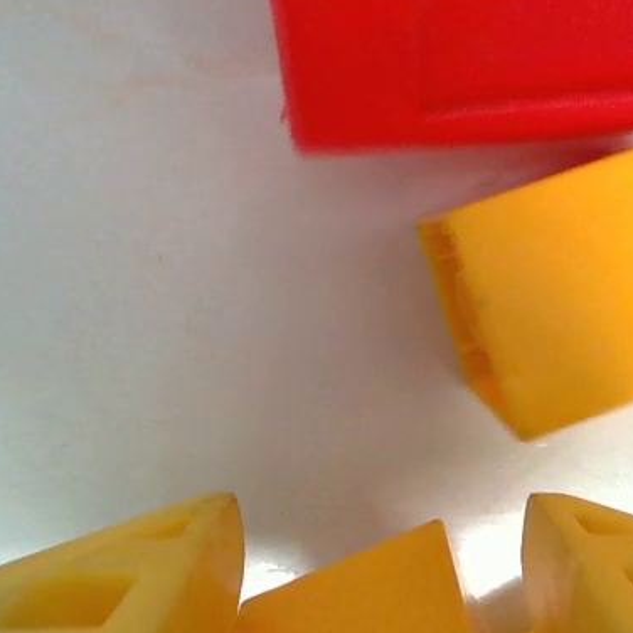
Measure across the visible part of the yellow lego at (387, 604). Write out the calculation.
Physical span ≈ 2.9 cm
Endpoints: (244, 604), (465, 604)
Span in the image = 465 − 244 = 221 px
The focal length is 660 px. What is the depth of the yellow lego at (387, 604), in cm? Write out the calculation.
Distance from the camera = focal length × physical span ÷ span in the image = 660 × 2.9 ÷ 221 = 8.7 cm
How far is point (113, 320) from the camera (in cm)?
11.2
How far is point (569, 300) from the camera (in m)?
0.09
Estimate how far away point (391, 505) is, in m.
0.12
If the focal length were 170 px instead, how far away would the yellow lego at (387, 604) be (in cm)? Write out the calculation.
Distance from the camera = focal length × physical span ÷ span in the image = 170 × 2.9 ÷ 221 = 2.2 cm
